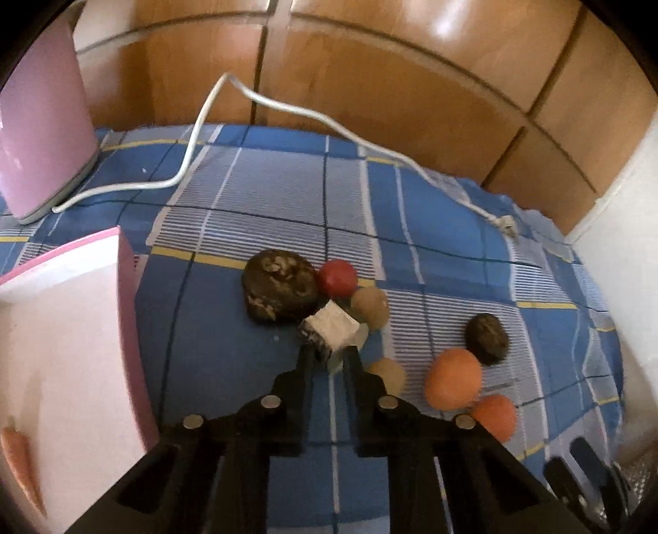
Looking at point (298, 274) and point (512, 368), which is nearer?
point (298, 274)

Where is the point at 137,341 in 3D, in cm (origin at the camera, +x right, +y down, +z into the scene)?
(-10.7, 3.2, 11.1)

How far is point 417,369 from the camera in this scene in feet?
0.507

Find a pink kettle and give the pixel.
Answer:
(41, 115)

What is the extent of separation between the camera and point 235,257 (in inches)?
6.34

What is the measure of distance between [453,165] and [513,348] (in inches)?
11.37

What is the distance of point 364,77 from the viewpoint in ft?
0.740

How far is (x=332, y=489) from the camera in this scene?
0.102 metres

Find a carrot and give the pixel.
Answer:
(20,464)

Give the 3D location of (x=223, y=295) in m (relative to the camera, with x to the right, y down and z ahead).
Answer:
(-0.063, 0.006, 0.145)

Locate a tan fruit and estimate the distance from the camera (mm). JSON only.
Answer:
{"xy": [371, 307], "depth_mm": 148}

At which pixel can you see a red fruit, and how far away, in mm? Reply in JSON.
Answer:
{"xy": [337, 278], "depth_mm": 151}

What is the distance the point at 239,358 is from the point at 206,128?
27.2 centimetres

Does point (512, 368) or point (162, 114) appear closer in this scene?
point (512, 368)

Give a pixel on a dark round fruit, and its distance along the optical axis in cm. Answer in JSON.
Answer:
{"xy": [487, 338], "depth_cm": 16.0}

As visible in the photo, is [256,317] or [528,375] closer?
[256,317]

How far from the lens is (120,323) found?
0.286 feet

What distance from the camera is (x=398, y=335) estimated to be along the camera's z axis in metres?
0.165

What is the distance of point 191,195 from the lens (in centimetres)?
17.9

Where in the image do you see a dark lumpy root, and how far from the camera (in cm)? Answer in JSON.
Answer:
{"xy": [279, 289], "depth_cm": 13.3}

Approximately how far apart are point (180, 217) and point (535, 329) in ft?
1.195

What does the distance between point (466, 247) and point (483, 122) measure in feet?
0.717

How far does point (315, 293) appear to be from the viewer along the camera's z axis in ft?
0.476
